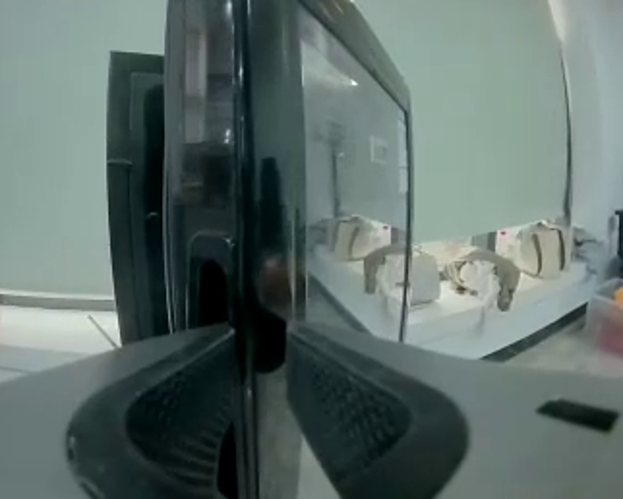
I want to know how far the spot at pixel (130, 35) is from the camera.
71.9 centimeters
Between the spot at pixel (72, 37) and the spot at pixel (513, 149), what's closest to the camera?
the spot at pixel (72, 37)
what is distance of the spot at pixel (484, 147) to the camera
135.6 centimeters
